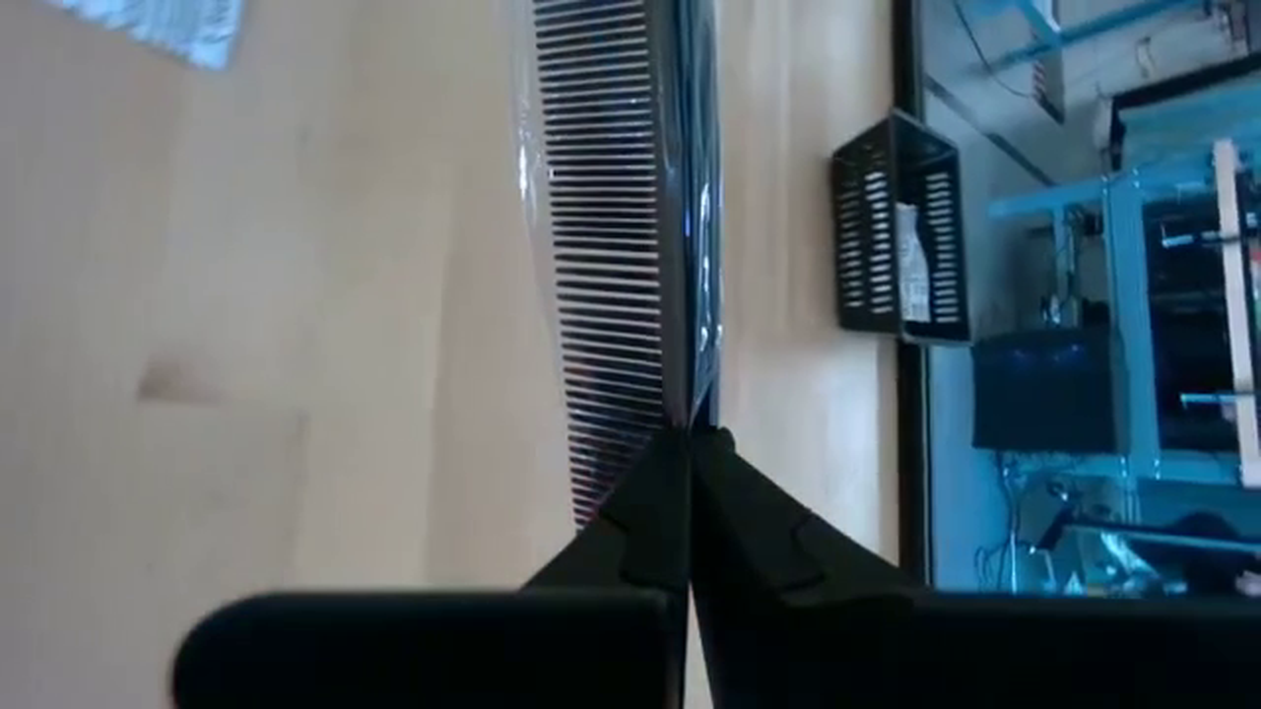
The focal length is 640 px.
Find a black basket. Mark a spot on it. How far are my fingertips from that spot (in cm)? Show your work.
Where the fingertips would meet: at (690, 459), depth ~ 10.9 cm
Black basket: at (891, 154), depth ~ 41.4 cm
Forward = object depth - fingertip depth = 41.4 - 10.9 = 30.5 cm
Right of the fingertips ~ 16.1 cm
Down from the fingertips ~ -14.6 cm
Straight-line distance = sqrt(forward**2 + right**2 + down**2) = sqrt(30.5**2 + 16.1**2 + (-14.6)**2) = 37.5 cm
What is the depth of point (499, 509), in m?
0.267
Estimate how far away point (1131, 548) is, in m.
2.906
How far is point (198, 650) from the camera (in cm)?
3.4
